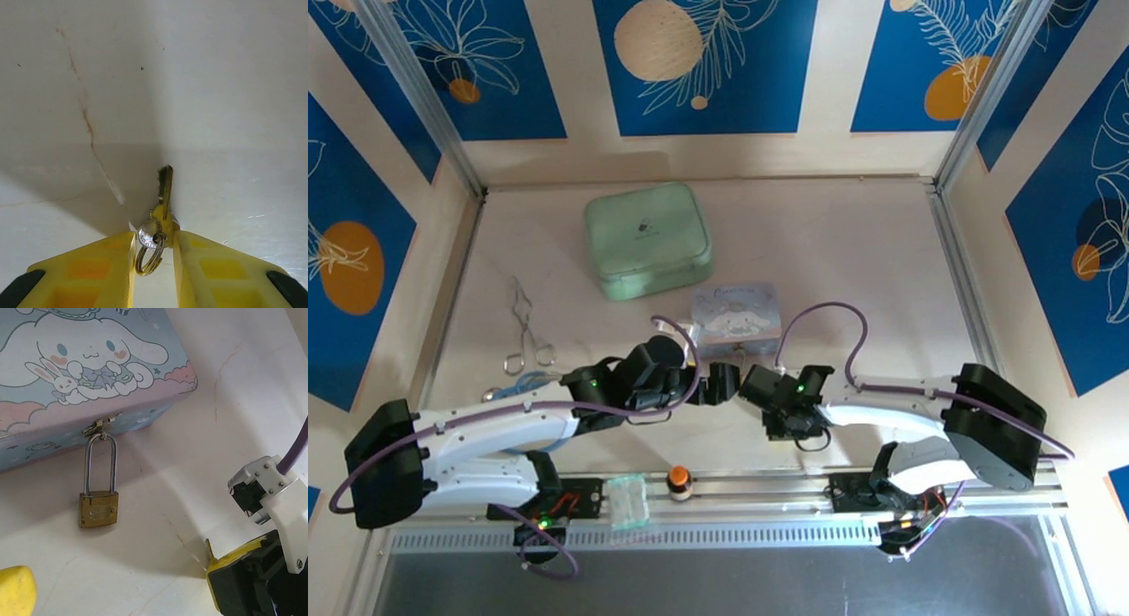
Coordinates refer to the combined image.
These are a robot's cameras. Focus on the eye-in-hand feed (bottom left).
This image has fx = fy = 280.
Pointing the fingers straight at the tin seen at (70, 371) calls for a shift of 6.3 centimetres left and 5.4 centimetres up.
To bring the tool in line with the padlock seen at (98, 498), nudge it left.
